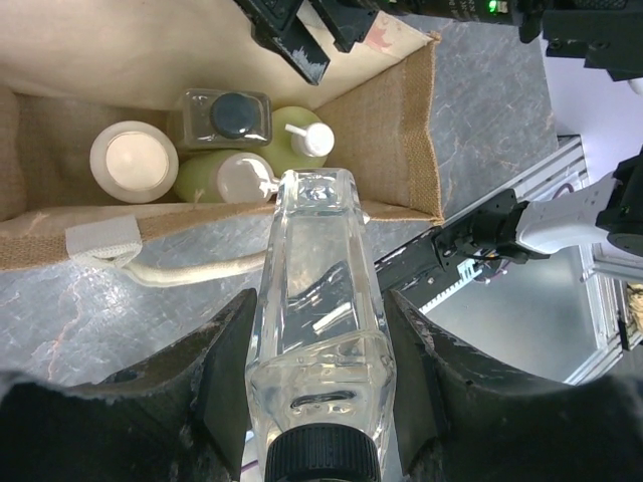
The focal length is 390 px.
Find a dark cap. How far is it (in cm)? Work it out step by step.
Position in the image: (315, 451)
Edge pixels: (268, 452), (376, 452)
Size in the image = 376 − 268 = 108 px
Physical size ≈ 2.7 cm
Distance = focal length × physical size / size in the image = 390 × 2.7 / 108 = 9.8 cm
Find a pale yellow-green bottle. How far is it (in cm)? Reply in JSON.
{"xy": [302, 143], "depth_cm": 36.0}
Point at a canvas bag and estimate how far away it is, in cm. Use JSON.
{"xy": [94, 55], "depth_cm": 29.2}
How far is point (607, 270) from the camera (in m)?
0.85
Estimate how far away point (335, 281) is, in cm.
13.6
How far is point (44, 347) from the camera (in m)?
0.43
